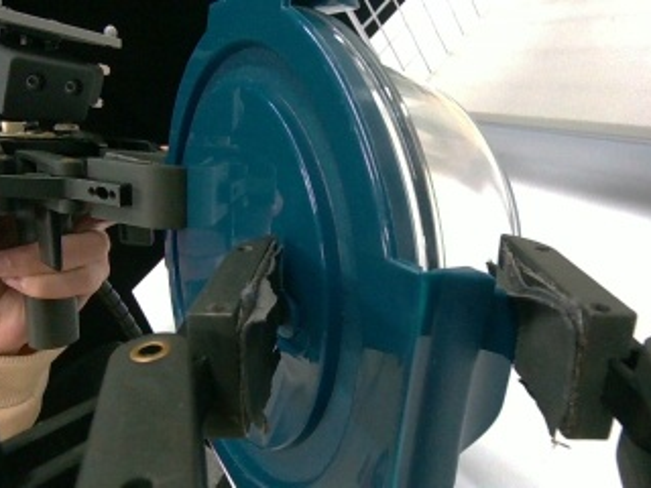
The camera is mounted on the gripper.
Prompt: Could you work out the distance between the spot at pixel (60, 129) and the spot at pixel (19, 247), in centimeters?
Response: Roughly 6.3 cm in a straight line.

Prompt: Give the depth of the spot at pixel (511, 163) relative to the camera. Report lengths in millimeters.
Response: Close to 287 mm.

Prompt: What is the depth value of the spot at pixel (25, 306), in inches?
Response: The depth is 9.6 in.

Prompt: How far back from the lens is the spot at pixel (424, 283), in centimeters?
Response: It's 6.9 cm away.

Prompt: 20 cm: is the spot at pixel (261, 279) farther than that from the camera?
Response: No

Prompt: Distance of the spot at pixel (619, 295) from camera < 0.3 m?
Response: Yes

